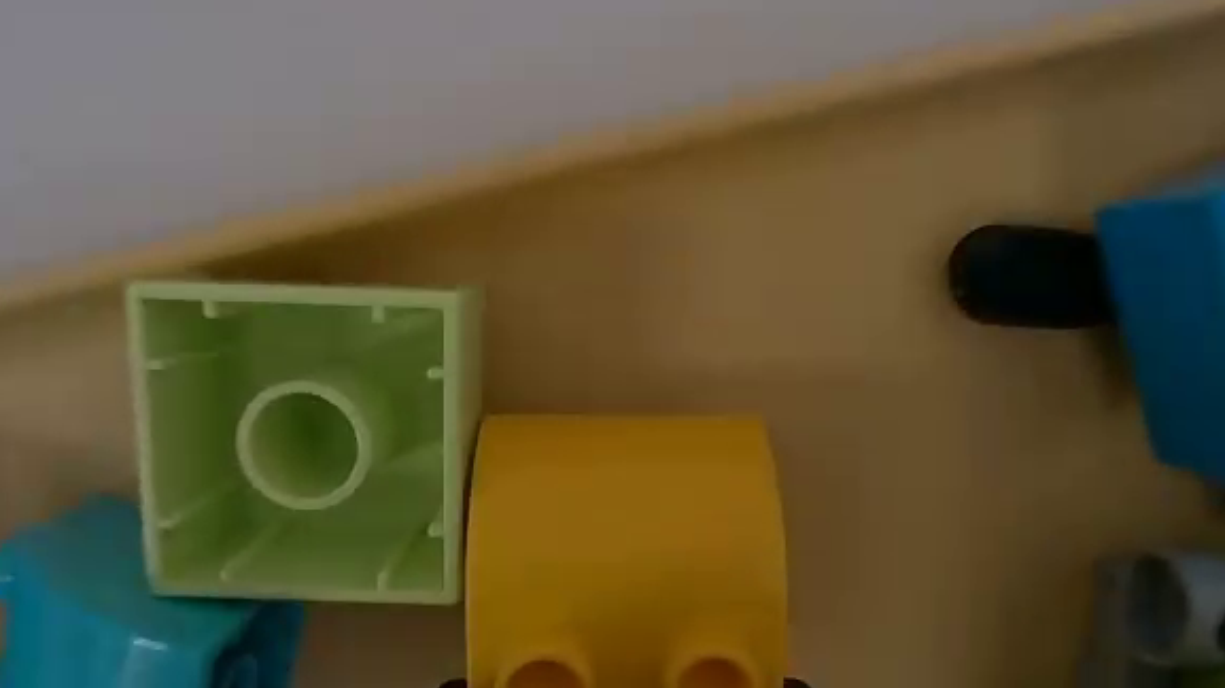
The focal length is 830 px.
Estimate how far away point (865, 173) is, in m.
0.100
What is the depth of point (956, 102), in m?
0.098
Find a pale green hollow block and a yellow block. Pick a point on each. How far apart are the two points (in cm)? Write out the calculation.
Pale green hollow block: pixel (306, 415), depth ≈ 8.6 cm
Yellow block: pixel (627, 538), depth ≈ 8.1 cm
Offset across the image ≈ 3.6 cm
Depth offset = 8.6 - 8.1 = 0.5 cm
Straight-line distance = sqrt(offset across the image^2 + depth offset^2) = sqrt(3.6^2 + 0.5^2) = 3.6 cm
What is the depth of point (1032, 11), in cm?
9.8
